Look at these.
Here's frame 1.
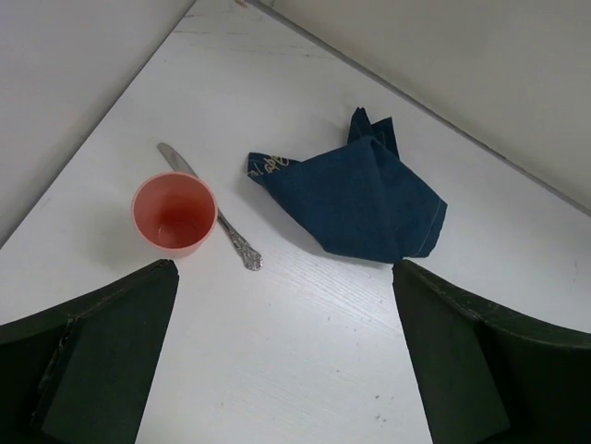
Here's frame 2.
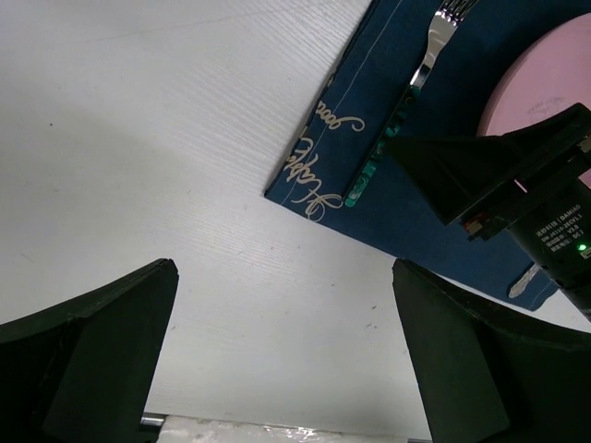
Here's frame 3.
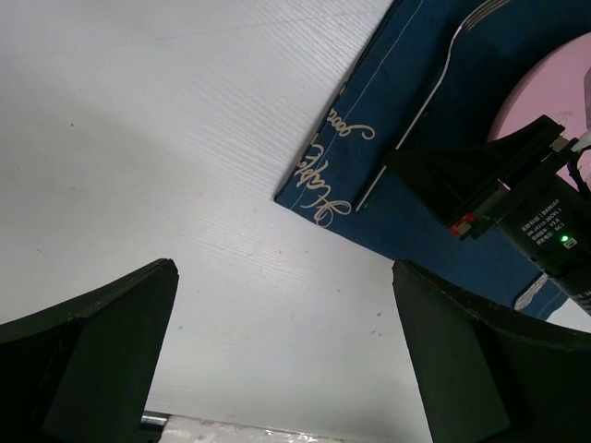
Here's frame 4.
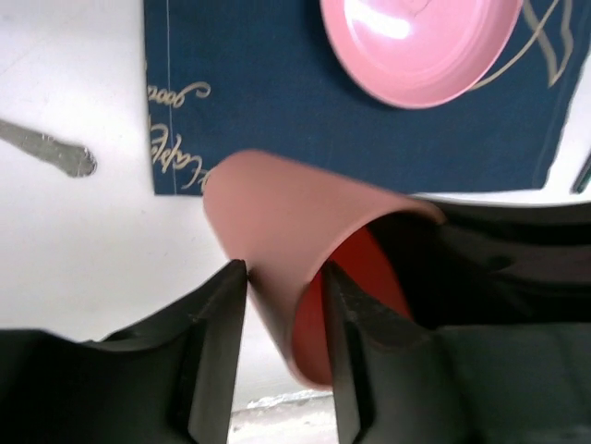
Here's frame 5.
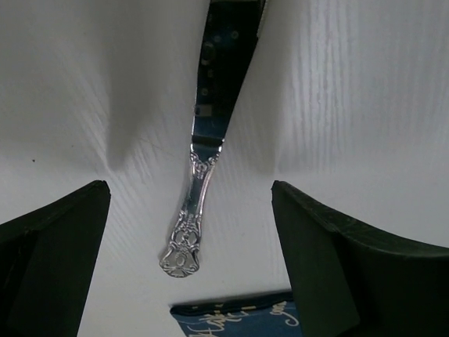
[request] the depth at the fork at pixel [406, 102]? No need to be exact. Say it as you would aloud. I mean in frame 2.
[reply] thirty centimetres
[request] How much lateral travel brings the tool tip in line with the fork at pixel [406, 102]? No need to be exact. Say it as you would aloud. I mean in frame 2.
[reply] right ten centimetres
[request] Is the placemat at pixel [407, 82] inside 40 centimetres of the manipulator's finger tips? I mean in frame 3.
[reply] yes
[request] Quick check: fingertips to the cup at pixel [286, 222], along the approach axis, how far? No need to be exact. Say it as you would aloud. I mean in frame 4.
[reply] one centimetre
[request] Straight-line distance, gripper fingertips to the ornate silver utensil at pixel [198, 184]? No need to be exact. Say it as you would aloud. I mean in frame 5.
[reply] one centimetre
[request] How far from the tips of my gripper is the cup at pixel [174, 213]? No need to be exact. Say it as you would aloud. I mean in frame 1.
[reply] thirty-seven centimetres
